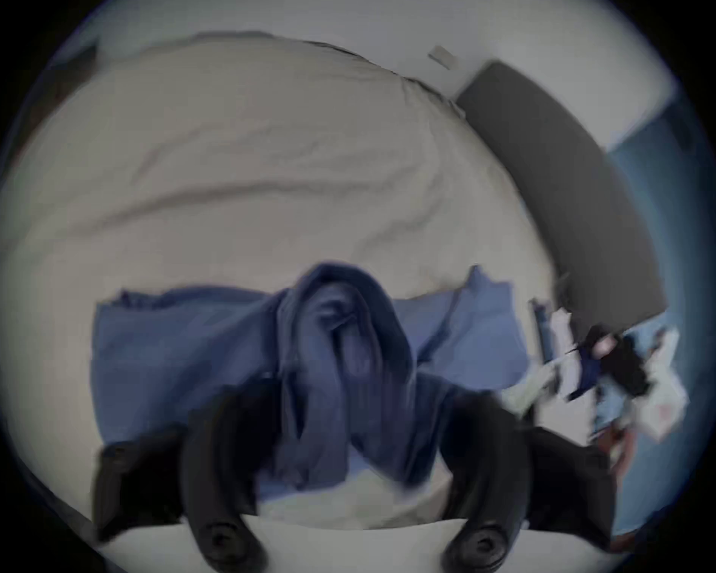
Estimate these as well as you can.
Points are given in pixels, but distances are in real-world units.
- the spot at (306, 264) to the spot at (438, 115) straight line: 88.2 centimeters
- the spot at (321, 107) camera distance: 26.1 centimeters
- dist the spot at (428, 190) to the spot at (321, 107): 22.0 centimeters
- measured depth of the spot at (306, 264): 16.6 centimeters
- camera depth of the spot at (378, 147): 28.4 centimeters
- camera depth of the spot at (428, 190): 30.9 centimeters
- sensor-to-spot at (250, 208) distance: 15.6 centimeters
